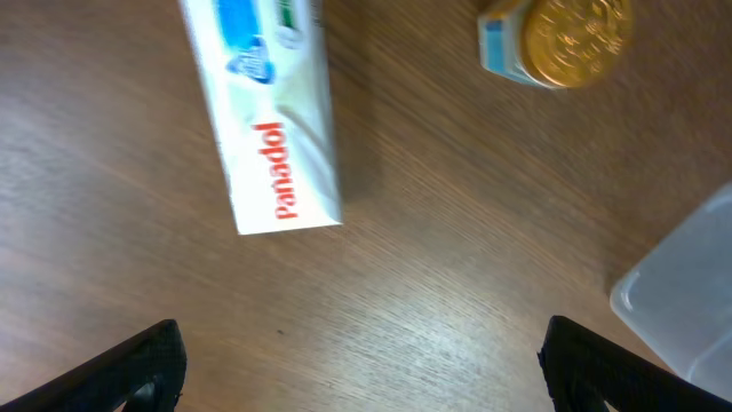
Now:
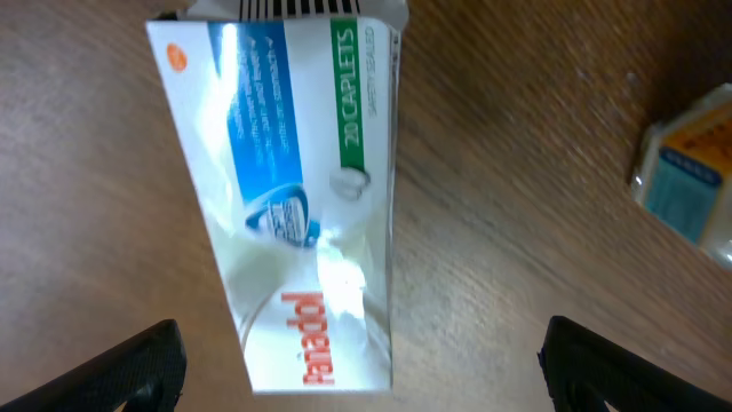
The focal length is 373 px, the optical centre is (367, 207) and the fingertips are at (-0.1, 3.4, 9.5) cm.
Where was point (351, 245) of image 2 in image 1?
[295, 83]
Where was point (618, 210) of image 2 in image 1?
[480, 81]
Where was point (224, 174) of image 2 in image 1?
[214, 31]
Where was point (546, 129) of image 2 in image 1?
[418, 24]
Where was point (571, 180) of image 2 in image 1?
[443, 60]
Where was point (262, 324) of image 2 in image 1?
[241, 152]
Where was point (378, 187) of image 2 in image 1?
[305, 40]
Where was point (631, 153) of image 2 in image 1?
[475, 37]
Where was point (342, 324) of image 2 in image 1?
[297, 153]
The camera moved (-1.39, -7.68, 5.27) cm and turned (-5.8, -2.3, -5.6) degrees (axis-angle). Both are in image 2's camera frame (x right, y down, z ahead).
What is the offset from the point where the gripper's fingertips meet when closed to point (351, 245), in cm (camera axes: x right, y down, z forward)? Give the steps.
Same point in image 1: (295, 83)
Lens distortion: small
With the camera's turn undone = (295, 83) rotated by (5.8, 2.3, 5.6) degrees = (323, 34)
Shift in y = 34 − 245 = -211 px
Pixels from centre = 34 − 207 = -173 px
Depth = (focal length × move down − pixels from centre × move ahead) / shift = (373 × (-7.68) − (-173) × 5.27) / (-211) = (-2864.64 − (-911.71)) / (-211) = -1952.93 / (-211) = 9.3 cm
Right of the camera = (x − centre x) × depth / focal length = (351 − 367) × 9.3 / 373 = -0.4 cm
Down from the camera = (y − centre y) × depth / focal length = (245 − 207) × 9.3 / 373 = 0.9 cm
From the fingertips = (right, down, depth) − fingertips = (-0.4, 0.9, 9.3) − (-0.1, 3.4, 9.5) = (-0.3, -2.5, -0.2) cm
Is that point where the fingertips would close? no
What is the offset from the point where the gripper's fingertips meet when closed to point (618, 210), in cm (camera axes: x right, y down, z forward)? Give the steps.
Same point in image 1: (480, 81)
Lens distortion: small
With the camera's turn undone = (480, 81) rotated by (5.8, 2.3, 5.6) degrees = (516, 48)
Shift in y = 48 − 210 = -162 px
Pixels from centre = 48 − 207 = -159 px
Depth = (focal length × move down − pixels from centre × move ahead) / shift = (373 × (-7.68) − (-159) × 5.27) / (-162) = (-2864.64 − (-837.93)) / (-162) = -2026.71 / (-162) = 12.5 cm
Right of the camera = (x − centre x) × depth / focal length = (618 − 367) × 12.5 / 373 = 8.4 cm
Down from the camera = (y − centre y) × depth / focal length = (210 − 207) × 12.5 / 373 = 0.1 cm
From the fingertips = (right, down, depth) − fingertips = (8.4, 0.1, 12.5) − (-0.1, 3.4, 9.5) = (8.5, -3.3, 3.0) cm
Is that point where the fingertips would close? no
